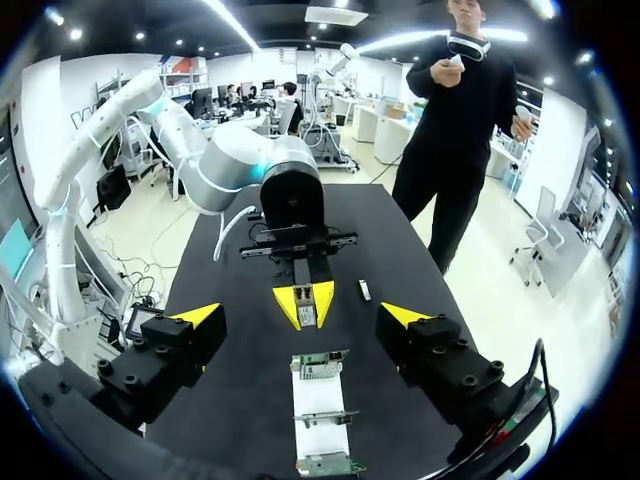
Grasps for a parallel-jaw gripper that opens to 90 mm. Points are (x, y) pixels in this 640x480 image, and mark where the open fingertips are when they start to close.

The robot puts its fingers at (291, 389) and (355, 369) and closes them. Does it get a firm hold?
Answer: No

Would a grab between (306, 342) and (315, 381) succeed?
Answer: Yes

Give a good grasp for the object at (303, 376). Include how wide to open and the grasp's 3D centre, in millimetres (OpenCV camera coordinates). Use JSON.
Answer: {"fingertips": [[287, 367], [351, 354]], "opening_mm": 80, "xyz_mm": [14, 155, 220]}

